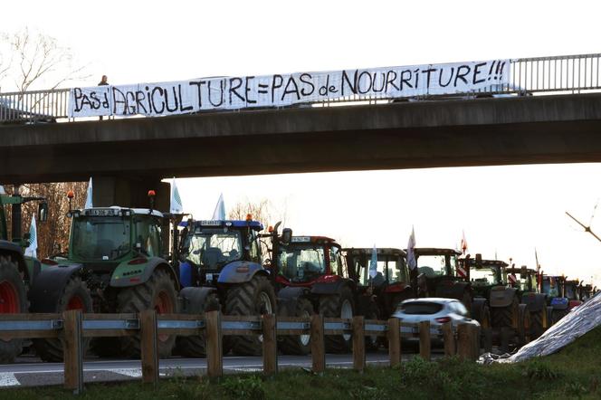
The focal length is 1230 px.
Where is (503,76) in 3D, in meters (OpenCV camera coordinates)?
(5.83, -3.55, 35.34)

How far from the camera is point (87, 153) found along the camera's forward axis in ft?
133

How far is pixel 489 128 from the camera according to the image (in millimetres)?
35375

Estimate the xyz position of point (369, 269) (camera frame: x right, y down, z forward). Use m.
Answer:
(1.72, 1.72, 30.64)

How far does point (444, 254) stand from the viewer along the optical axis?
109 ft

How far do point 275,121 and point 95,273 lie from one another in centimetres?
1677

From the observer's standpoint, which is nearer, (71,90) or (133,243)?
(133,243)

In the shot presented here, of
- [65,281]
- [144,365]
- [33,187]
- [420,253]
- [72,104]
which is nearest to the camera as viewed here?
[144,365]

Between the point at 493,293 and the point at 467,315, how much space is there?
264 inches

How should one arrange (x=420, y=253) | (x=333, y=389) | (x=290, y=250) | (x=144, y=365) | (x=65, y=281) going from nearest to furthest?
(x=144, y=365) < (x=333, y=389) < (x=65, y=281) < (x=290, y=250) < (x=420, y=253)

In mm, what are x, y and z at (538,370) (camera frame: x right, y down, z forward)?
(3216, 2310, 16672)

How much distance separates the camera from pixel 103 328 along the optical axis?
11.5 metres

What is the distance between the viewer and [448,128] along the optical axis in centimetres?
3512

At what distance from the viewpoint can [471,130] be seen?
35688mm

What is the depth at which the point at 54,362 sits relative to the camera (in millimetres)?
17906

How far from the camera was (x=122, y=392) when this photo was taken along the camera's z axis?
11125 millimetres

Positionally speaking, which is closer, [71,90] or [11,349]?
[11,349]

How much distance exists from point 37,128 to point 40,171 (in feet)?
7.70

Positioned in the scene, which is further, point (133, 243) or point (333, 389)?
point (133, 243)

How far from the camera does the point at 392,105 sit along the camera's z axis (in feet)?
116

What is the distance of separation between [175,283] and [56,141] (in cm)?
1929

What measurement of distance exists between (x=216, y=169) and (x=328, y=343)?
16.0 m

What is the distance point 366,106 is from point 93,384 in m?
25.1
